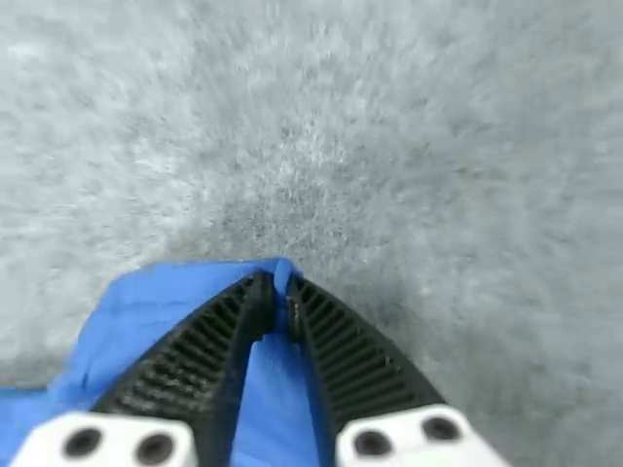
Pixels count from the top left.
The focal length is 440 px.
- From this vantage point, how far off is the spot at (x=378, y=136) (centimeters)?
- It's about 17.9 centimeters away.
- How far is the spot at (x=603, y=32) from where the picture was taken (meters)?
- Looks like 0.178 meters.
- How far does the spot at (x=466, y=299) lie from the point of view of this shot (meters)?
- Looks like 0.179 meters.
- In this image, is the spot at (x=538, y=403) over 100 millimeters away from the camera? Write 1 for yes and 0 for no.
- 1
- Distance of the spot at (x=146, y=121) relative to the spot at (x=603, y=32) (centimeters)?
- ~18.9 centimeters
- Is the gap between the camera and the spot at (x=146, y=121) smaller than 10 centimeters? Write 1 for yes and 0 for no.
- 0
